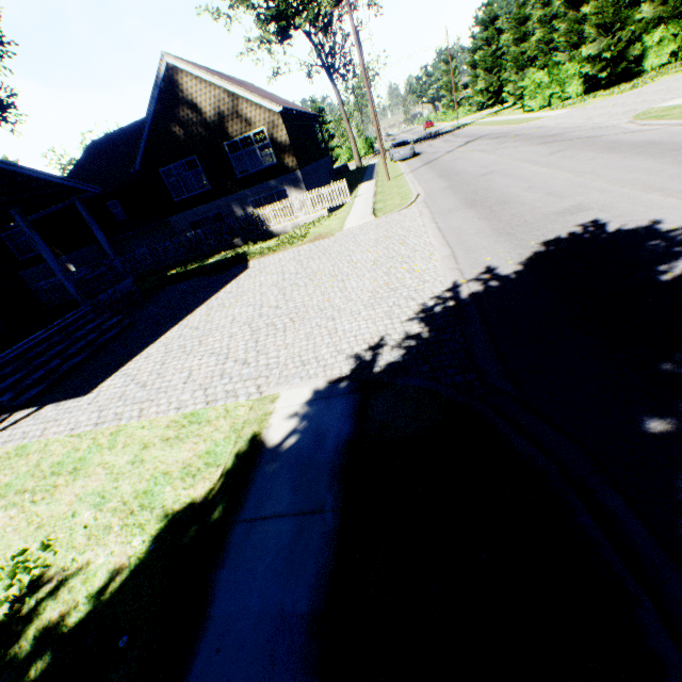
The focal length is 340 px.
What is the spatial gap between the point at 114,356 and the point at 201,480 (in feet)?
23.8

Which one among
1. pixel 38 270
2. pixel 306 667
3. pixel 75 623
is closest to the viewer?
pixel 306 667

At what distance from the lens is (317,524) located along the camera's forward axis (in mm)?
3221

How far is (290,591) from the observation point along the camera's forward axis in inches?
110

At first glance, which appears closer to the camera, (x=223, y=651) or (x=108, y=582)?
(x=223, y=651)

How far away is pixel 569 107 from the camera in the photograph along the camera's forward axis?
1040 inches

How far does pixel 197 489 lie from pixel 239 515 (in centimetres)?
97

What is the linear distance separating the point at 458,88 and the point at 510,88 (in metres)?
35.2

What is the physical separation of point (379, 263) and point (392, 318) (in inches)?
126

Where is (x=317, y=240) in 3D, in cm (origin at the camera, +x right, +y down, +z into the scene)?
(-101, -425, 1438)

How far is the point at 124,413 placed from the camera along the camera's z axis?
657 centimetres

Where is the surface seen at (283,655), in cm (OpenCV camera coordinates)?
(-41, 226, 244)

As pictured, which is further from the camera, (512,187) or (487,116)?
(487,116)

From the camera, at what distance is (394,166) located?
94.4 ft

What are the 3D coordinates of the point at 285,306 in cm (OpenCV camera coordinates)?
(-145, -90, 881)

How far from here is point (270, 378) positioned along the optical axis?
596cm

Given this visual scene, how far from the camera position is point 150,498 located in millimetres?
4398

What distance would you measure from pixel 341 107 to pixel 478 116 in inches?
1105

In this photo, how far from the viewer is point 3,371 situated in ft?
29.9

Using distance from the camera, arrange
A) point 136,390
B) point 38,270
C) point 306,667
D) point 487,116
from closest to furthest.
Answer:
point 306,667
point 136,390
point 38,270
point 487,116

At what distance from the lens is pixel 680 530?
242 cm

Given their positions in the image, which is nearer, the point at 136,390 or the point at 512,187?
the point at 136,390

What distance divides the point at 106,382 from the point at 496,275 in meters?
9.13
